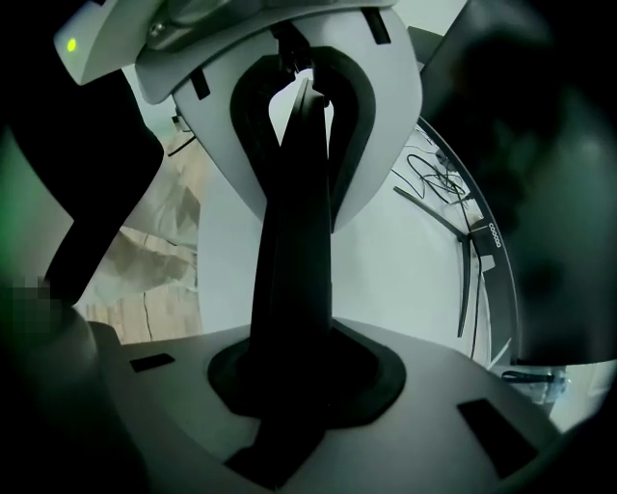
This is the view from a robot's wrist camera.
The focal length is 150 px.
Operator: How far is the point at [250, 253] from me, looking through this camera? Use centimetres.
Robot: 15.8
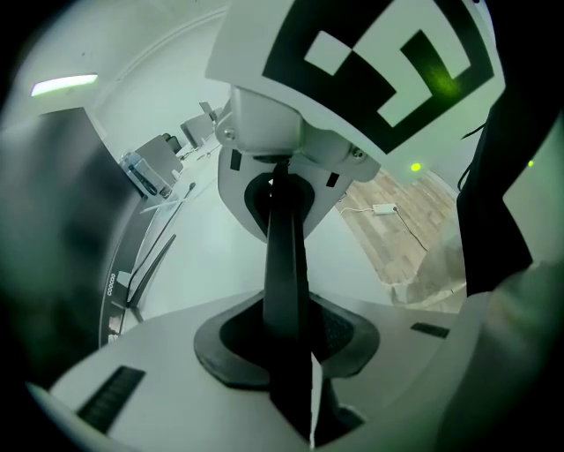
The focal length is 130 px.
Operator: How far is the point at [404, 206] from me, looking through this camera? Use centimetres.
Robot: 100.9
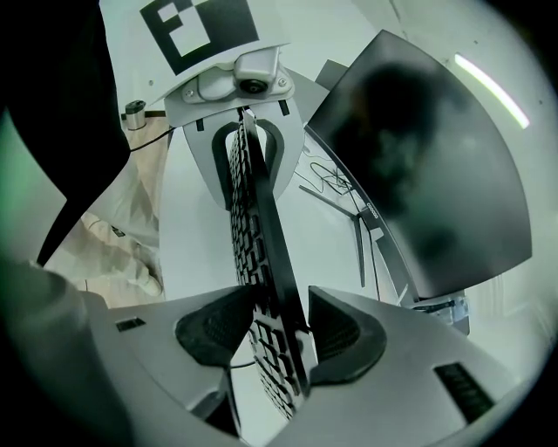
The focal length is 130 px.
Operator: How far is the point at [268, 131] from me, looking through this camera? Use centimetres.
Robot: 10.7
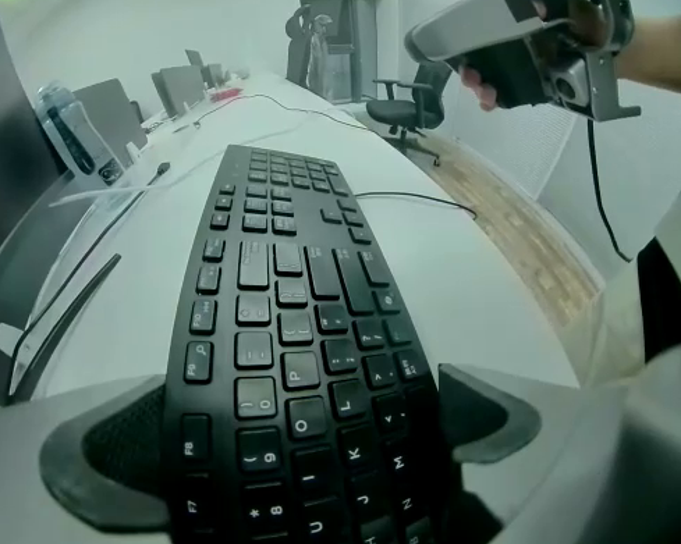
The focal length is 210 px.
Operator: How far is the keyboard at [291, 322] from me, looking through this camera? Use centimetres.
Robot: 9.7
